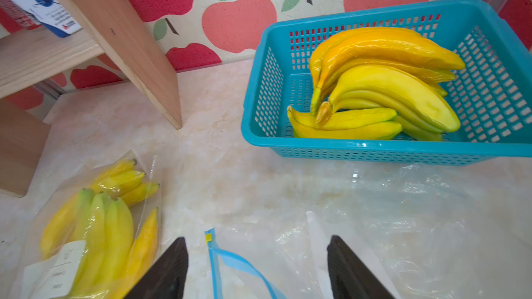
Is the empty bag at pixel column 408, row 224 right of the gripper or left of it?
Right
In the approach direction, what's the distance between the fingertips and the empty bag at pixel column 408, row 224? A rough figure will do. Don't use digits.
Fourteen centimetres
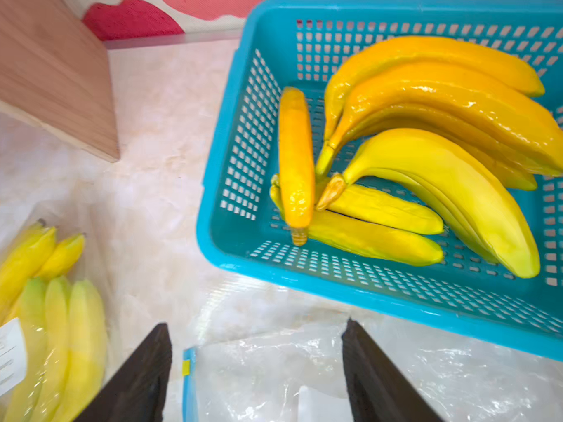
Is the blue basket at pixel column 233, row 148 right of the gripper or left of it?
Left
In the approach direction, what's the distance between the fingertips and the blue basket at pixel column 233, row 148? A rough figure will do. Don't use digits.
Twenty centimetres
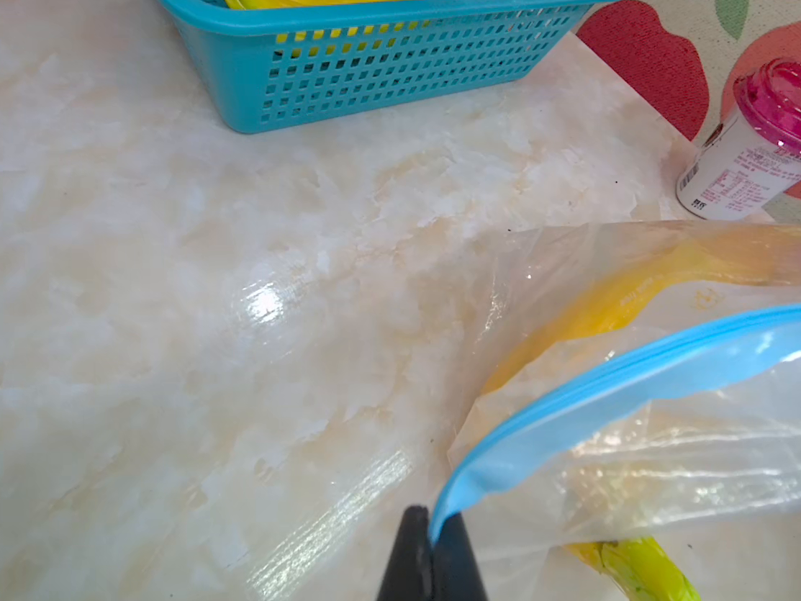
Is the lidded cup at pixel column 760, row 152 right of the gripper or left of it?
Right
In the approach direction, what's the distance between the fingertips and the lidded cup at pixel column 760, row 152? A rough figure will do. Don't use digits.
Thirty centimetres
